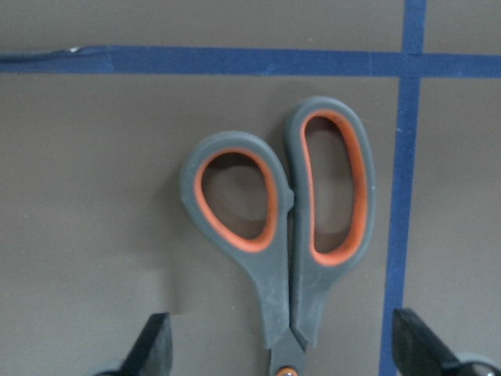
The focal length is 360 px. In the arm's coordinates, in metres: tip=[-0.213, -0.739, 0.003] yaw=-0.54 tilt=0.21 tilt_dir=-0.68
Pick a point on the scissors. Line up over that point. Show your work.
Scissors: pixel (291, 301)
Going straight down, the gripper lands at: (279, 320)
Offset right in the image ≈ 0.005 m
Offset up in the image ≈ 0.009 m
Image right, in the arm's axes = (cos(yaw), sin(yaw)) = (cos(-0.54), sin(-0.54)) = (0.858, -0.514)
Image up, in the arm's axes = (-sin(yaw), cos(yaw)) = (0.514, 0.858)
Move = offset right · image right + offset up · image up = 0.005 · (0.858, -0.514) + 0.009 · (0.514, 0.858) = (0.009, 0.005) m
New position = tip + move = (-0.213, -0.739) + (0.009, 0.005) = (-0.204, -0.734) m
Distance to move = √(0.009² + 0.005²) = 0.010 m
Lined up to begin with (within 0.02 m)? 0.010 < 0.02, so yes
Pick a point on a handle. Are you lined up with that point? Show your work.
Handle: pixel (317, 270)
Going straight down, the gripper lands at: (279, 320)
Offset right in the image ≈ 0.017 m
Offset up in the image ≈ 0.022 m
Image right, in the arm's axes = (cos(yaw), sin(yaw)) = (cos(-0.54), sin(-0.54)) = (0.858, -0.514)
Image up, in the arm's axes = (-sin(yaw), cos(yaw)) = (0.514, 0.858)
Move = offset right · image right + offset up · image up = 0.017 · (0.858, -0.514) + 0.022 · (0.514, 0.858) = (0.026, 0.010) m
New position = tip + move = (-0.213, -0.739) + (0.026, 0.010) = (-0.187, -0.729) m
Distance to move = √(0.026² + 0.010²) = 0.028 m
Lined up (within 0.02 m)? 0.028 ≥ 0.02, so no
